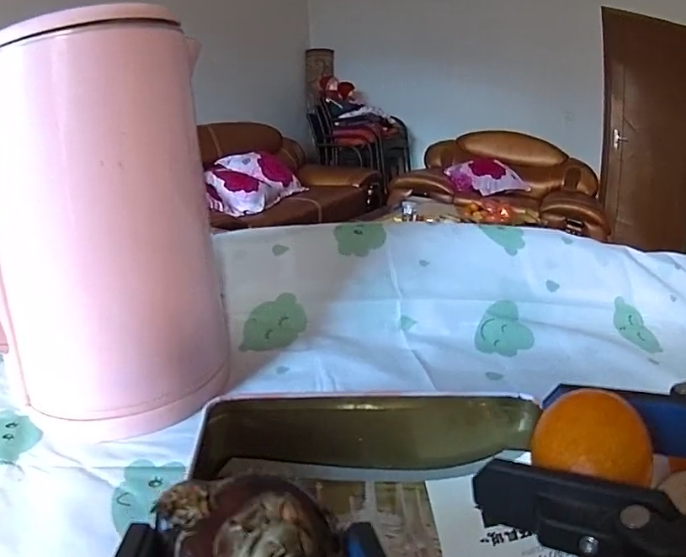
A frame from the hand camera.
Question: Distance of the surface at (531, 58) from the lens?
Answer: approximately 3.83 m

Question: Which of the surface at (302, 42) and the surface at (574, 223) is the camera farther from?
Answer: the surface at (302, 42)

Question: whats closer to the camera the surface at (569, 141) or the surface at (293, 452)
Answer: the surface at (293, 452)

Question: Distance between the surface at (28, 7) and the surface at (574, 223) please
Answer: approximately 3.40 m

